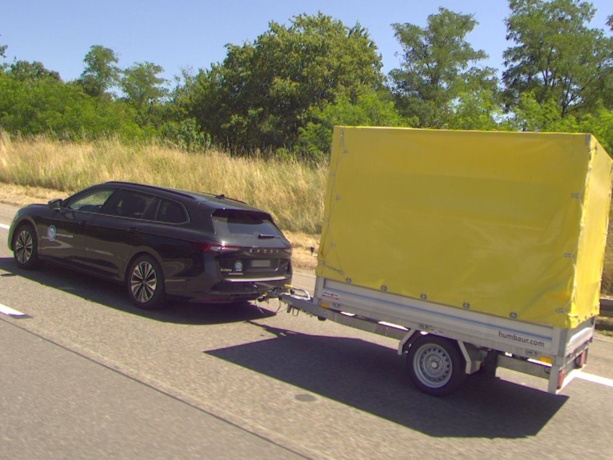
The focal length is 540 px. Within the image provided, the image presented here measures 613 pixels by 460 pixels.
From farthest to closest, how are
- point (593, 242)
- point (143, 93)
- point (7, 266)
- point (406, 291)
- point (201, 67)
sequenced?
point (143, 93)
point (201, 67)
point (7, 266)
point (406, 291)
point (593, 242)

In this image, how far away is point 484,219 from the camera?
443 centimetres

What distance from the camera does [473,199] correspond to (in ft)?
14.7

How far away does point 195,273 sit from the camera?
20.3 ft

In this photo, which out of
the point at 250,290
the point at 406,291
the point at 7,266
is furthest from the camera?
the point at 7,266

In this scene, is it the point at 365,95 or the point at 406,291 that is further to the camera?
the point at 365,95

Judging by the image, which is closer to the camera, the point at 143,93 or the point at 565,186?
the point at 565,186

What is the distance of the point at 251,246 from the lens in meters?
5.77

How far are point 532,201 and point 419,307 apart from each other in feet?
4.24

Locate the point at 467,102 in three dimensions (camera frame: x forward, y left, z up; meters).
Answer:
(17.58, -5.34, 4.06)

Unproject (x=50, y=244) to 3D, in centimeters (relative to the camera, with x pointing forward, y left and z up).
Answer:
(801, 363, -19)

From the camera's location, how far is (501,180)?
4351 mm

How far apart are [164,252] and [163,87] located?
37.6 metres

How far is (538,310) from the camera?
4.14 meters

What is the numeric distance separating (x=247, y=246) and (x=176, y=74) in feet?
111

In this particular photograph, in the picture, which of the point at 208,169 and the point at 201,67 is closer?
the point at 208,169

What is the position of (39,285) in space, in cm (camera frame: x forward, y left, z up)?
(721, 339, -68)

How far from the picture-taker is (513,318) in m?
4.25

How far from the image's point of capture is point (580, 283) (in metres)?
3.99

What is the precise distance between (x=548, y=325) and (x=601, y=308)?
1.28ft

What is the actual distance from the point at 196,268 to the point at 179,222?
4.10 ft

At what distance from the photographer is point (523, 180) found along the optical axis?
13.9 ft

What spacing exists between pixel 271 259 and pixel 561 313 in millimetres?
2912
